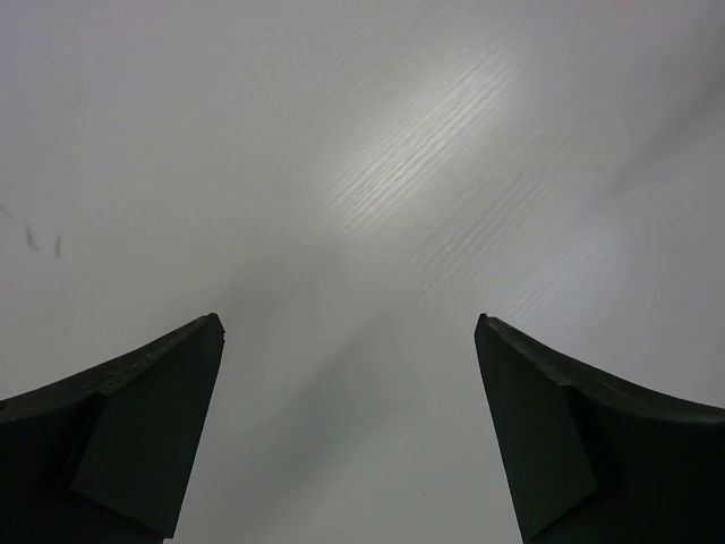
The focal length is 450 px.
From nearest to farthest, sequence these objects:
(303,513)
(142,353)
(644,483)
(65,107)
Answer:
(644,483) → (142,353) → (65,107) → (303,513)

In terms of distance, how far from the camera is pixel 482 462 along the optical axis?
0.998 ft

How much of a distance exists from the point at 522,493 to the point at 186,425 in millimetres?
90

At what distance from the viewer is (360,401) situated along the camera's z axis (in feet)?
0.964

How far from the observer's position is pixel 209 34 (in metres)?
0.271

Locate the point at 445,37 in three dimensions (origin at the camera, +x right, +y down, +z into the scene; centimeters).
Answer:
(5.1, -15.0, 28.3)

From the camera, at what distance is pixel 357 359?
0.957 feet

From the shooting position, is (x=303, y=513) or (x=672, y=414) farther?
(x=303, y=513)

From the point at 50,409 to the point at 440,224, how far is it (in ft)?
0.802

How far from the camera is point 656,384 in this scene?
0.311 m

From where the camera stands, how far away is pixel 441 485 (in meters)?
0.303

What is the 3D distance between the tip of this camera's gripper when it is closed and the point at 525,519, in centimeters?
7.5

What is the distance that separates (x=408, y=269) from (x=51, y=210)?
22.5 cm

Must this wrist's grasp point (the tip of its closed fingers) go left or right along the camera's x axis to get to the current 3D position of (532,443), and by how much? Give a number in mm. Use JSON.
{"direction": "right", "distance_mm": 45}

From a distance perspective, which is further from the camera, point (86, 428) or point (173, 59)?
point (173, 59)

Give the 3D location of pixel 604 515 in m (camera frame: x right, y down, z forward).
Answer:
(0.039, 0.040, 0.073)

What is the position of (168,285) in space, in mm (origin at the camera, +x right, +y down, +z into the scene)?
(-125, 8, 278)

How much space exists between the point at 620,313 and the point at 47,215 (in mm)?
379

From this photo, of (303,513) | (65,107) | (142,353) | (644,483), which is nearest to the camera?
(644,483)

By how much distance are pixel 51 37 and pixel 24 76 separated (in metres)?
0.028

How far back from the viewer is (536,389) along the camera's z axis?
0.098 m

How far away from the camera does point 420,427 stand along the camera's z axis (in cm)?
29.9

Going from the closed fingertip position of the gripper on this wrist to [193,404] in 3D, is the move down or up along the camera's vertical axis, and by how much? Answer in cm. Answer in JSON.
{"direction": "down", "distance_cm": 1.9}

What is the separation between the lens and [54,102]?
0.872ft

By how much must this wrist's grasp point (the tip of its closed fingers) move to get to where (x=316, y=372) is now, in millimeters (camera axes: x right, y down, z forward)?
(-26, 47, 141)

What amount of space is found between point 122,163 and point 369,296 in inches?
6.86
